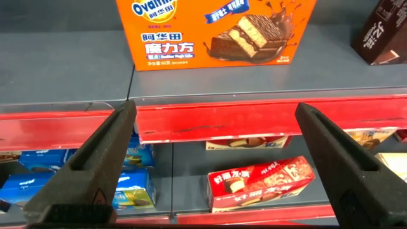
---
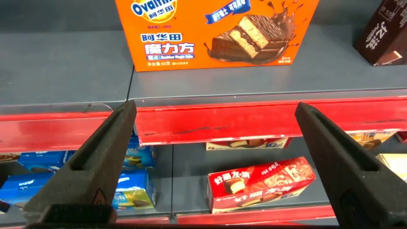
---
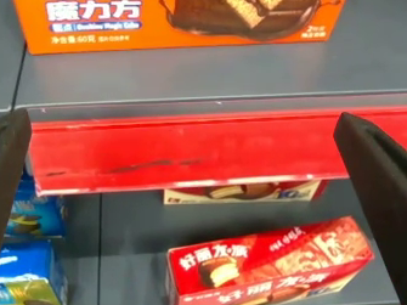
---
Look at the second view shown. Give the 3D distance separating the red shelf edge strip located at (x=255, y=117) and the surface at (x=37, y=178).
roughly 460 mm
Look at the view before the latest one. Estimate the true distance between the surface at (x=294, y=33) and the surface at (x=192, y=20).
roughly 101 mm
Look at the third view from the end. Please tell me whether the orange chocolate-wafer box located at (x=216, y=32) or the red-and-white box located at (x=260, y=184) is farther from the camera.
the red-and-white box
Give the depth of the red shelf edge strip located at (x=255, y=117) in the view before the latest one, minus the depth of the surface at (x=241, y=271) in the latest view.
-244 mm
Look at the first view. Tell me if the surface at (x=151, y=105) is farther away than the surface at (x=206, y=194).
no
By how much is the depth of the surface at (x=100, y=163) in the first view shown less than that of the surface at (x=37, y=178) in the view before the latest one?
342 mm
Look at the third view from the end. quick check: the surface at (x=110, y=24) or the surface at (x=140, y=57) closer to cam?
the surface at (x=140, y=57)
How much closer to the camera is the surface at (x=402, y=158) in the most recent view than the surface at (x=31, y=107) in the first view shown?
92 mm
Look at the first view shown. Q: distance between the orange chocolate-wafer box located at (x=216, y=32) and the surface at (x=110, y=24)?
roughly 167 mm
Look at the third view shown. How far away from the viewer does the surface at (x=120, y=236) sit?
roughly 561 mm
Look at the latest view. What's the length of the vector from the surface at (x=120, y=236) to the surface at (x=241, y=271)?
roughly 193 mm
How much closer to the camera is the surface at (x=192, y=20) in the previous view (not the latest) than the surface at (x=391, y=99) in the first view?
29 mm
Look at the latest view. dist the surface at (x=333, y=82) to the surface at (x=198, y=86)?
roughly 73 mm
